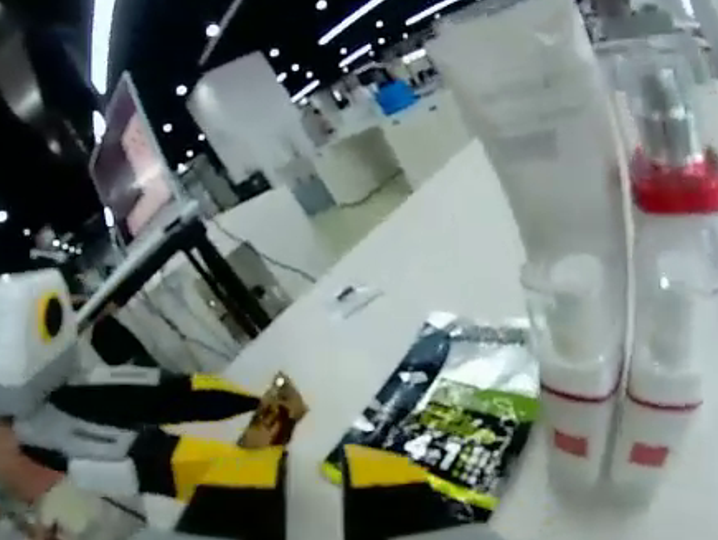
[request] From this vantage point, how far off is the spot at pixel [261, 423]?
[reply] roughly 15.7cm
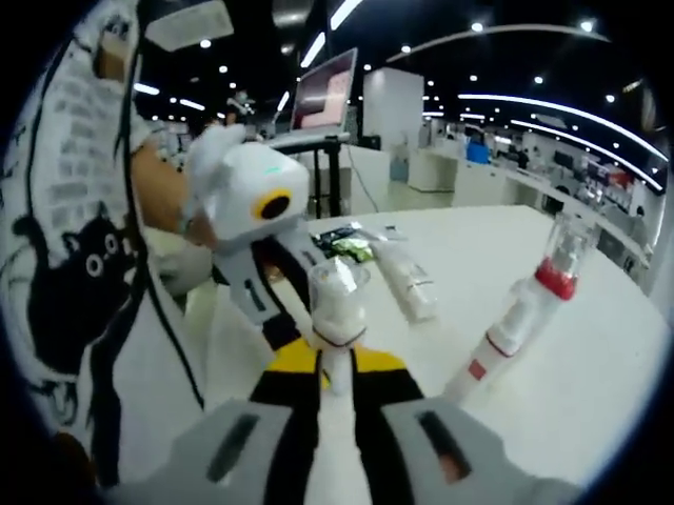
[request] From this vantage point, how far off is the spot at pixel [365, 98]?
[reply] roughly 369.0cm
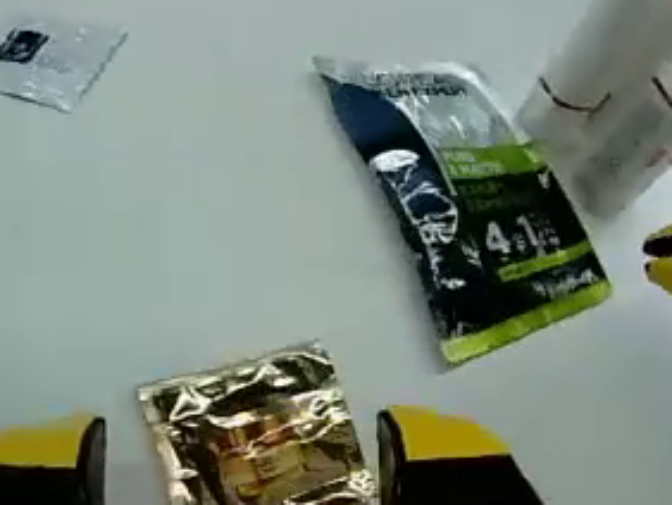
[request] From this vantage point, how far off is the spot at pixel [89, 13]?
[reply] roughly 21.1cm
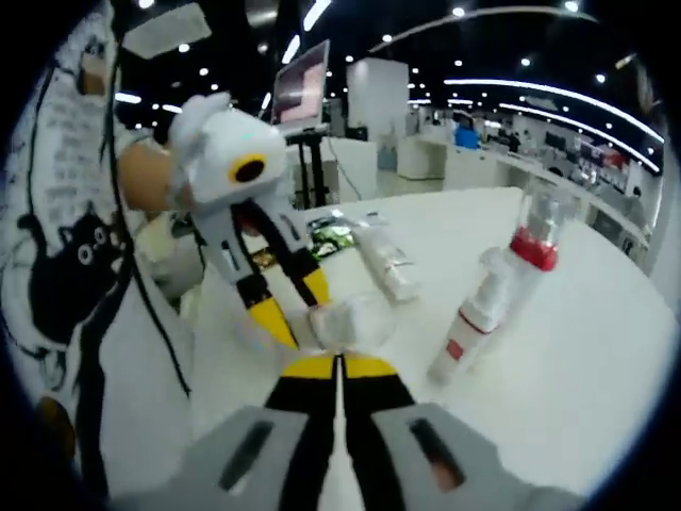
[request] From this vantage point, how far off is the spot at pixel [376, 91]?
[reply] roughly 324.0cm
